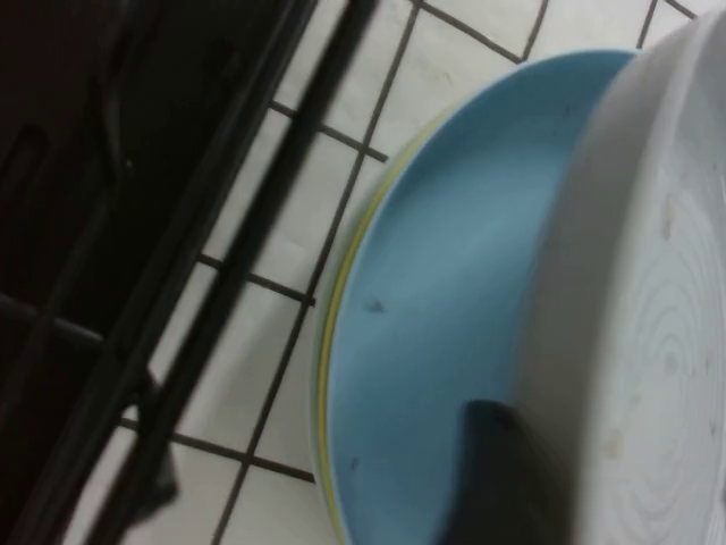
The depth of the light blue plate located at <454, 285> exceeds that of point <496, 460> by 11.8 cm.
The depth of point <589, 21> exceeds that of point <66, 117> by 7.1 cm.
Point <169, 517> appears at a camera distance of 19.4 cm.
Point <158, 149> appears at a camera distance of 19.3 cm.
